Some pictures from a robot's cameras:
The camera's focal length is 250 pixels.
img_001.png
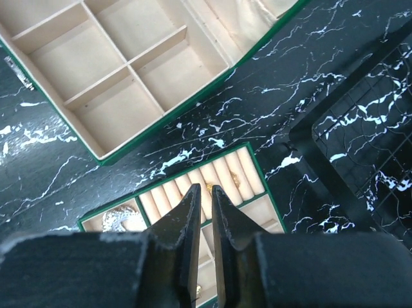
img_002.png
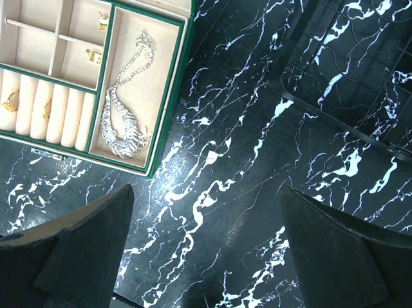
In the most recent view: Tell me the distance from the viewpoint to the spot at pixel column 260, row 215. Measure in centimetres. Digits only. 35.3
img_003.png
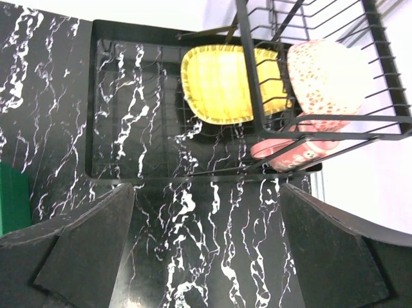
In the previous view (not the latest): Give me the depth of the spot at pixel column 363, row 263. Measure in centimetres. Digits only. 6.8
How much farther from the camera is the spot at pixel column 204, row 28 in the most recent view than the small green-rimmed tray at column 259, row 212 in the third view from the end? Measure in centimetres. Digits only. 23.7
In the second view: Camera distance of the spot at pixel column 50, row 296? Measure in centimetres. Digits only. 7.1
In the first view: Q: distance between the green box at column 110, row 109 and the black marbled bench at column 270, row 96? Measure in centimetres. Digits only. 20.6
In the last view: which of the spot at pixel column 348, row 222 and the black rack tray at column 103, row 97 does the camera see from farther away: black rack tray at column 103, row 97
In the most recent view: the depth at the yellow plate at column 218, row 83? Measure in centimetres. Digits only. 50.8
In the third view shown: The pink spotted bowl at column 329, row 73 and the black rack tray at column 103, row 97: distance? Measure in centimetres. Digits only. 39.0
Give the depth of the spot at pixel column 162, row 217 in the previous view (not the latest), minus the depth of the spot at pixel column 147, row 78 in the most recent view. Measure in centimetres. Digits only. -15.7
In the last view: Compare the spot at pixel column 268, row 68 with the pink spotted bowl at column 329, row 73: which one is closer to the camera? pink spotted bowl at column 329, row 73
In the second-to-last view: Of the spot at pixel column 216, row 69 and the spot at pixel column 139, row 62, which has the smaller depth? spot at pixel column 139, row 62
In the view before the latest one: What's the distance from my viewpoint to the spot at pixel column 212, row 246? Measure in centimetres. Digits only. 36.2
